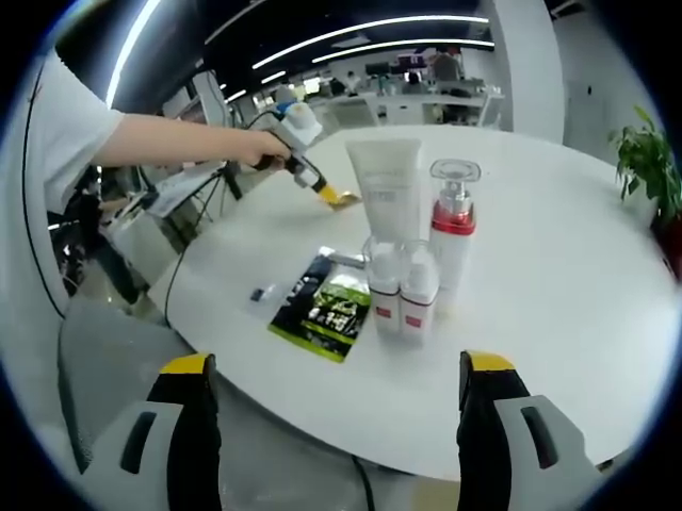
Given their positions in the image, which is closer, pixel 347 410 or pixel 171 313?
pixel 347 410

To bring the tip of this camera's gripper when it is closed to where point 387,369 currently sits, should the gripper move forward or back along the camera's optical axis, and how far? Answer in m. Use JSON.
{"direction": "forward", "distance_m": 0.081}

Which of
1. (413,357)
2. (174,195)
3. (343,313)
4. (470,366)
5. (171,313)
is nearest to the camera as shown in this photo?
(470,366)

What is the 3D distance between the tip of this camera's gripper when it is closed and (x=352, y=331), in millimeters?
127

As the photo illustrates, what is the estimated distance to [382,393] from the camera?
0.627 feet

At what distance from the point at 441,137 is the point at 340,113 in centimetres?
144.0

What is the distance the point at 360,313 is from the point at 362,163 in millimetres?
172

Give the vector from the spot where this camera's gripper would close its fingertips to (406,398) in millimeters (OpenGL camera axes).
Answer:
(55, -81, -53)

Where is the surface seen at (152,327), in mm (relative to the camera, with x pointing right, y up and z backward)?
(-328, -125, -289)

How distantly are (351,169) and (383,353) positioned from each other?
0.53m

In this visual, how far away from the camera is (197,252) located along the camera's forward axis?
501 mm

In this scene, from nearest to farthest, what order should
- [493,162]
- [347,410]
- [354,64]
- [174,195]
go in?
[347,410] < [493,162] < [174,195] < [354,64]

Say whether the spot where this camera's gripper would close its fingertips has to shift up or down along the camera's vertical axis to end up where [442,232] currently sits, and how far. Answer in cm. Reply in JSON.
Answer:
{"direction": "up", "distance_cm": 7.5}

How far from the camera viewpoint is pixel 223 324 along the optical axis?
0.31m

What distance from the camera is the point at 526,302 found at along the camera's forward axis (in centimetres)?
20.5

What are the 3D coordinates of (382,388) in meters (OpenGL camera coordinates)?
(0.045, -0.131, -0.196)

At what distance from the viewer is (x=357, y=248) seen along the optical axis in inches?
14.16

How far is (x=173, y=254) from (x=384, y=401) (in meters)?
2.04

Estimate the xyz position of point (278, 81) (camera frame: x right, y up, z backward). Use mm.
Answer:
(-1314, 3947, -3816)

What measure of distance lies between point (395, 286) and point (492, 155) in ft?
2.13

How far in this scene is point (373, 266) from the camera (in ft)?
0.57

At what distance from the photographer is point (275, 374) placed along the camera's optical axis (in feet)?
0.76

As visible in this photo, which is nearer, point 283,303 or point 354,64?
point 283,303

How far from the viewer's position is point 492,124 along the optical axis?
4.201ft

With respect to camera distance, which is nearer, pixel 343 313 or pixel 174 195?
pixel 343 313

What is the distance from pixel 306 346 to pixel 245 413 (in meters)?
0.12

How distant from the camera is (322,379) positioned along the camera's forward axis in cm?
21.8
